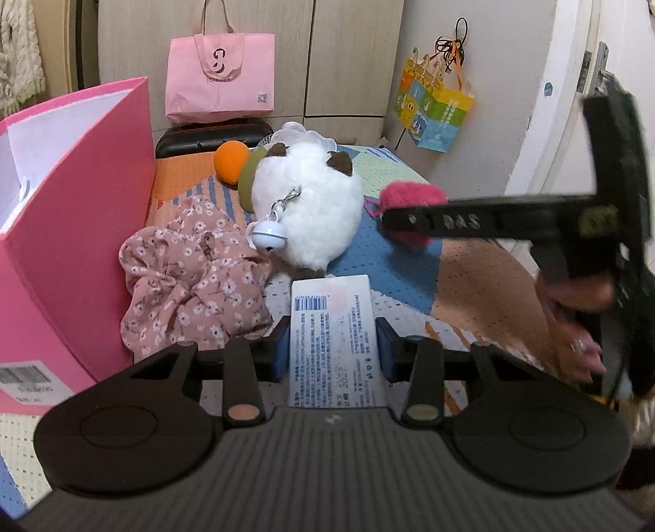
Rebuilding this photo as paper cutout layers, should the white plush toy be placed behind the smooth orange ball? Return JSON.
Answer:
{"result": "no"}
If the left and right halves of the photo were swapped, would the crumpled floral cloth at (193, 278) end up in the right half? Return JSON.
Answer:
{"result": "yes"}
